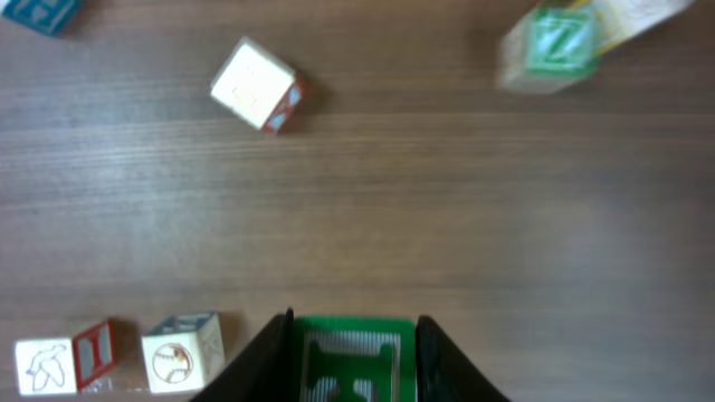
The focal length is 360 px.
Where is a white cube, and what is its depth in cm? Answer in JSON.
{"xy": [182, 345], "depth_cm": 18.5}
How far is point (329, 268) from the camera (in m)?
0.213
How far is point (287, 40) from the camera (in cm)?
20.8
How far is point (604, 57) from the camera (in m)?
0.206
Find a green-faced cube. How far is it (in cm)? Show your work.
Location: (550, 60)
Edges: (502, 49), (594, 52)
Span in the image = sqrt((594 - 502)^2 + (52 - 49)^2) = 92 px
Physical span: about 4.5 cm
Distance = focal length * physical span / span in the image = 360 * 4.5 / 92 = 17.6 cm
